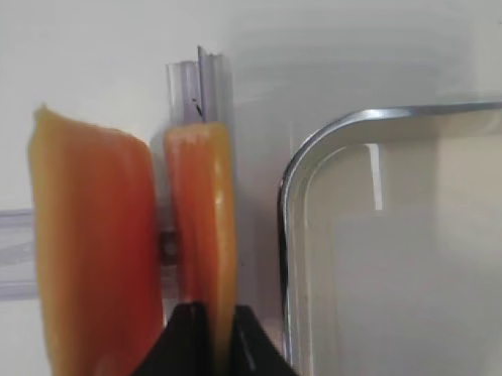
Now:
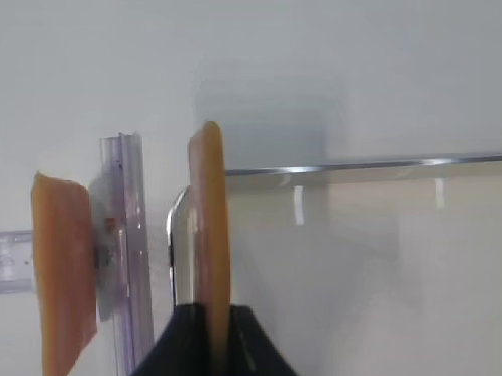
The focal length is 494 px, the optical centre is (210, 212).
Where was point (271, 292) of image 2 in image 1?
[435, 303]
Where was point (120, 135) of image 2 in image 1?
[199, 54]
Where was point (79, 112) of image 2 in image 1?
[132, 20]
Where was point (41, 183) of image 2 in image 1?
[49, 126]
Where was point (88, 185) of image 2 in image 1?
[149, 139]
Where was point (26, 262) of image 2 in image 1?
hidden
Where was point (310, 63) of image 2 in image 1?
out of view
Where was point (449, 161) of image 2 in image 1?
out of view
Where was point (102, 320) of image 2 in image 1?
hidden
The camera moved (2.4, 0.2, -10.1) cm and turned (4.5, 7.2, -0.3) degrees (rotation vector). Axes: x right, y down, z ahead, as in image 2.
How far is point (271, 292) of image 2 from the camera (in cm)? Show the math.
Match in image 1: (435, 303)
Lens distortion: small
With the camera's turn undone = (435, 303) rotated by (-4.5, -7.2, 0.3) degrees = (366, 339)
Parallax in x = 366 - 271 = 95 px
Pixels from centre = 366 - 210 = 156 px
Depth = (focal length * move right - pixels from centre * move ahead) / parallax = (494 * 2.4 - 156 * (-10.1)) / 95 = (1185.6 - (-1575.6)) / 95 = 2761.2 / 95 = 29.1 cm
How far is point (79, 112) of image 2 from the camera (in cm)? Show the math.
Match in image 1: (132, 20)
Lens distortion: small
With the camera's turn undone = (132, 20) rotated by (-4.5, -7.2, 0.3) degrees = (71, 58)
Parallax in y = 58 - 112 = -54 px
Pixels from centre = 58 - 212 = -154 px
Depth = (focal length * move down - pixels from centre * move ahead) / parallax = (494 * 0.2 - (-154) * (-10.1)) / (-54) = (98.8 - 1555.4) / (-54) = -1456.6 / (-54) = 27.0 cm
